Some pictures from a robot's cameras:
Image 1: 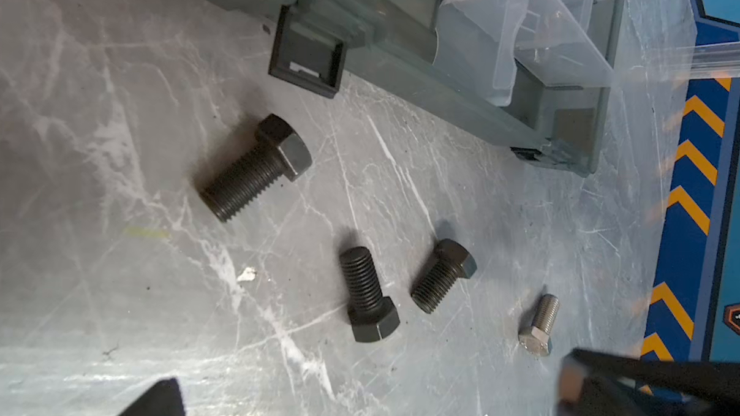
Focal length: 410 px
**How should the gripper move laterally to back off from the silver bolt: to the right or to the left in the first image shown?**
Left.

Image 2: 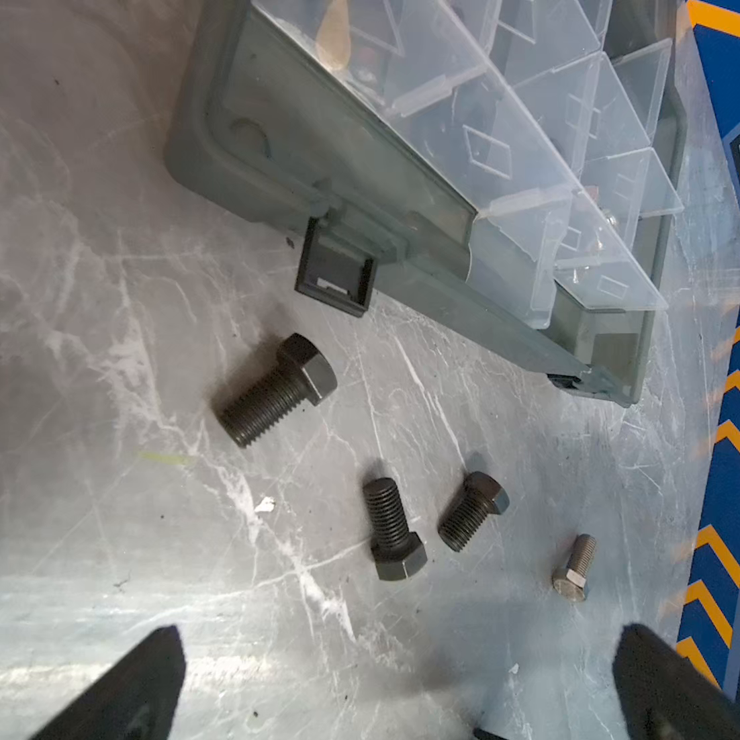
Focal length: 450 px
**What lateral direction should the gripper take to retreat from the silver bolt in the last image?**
Left.

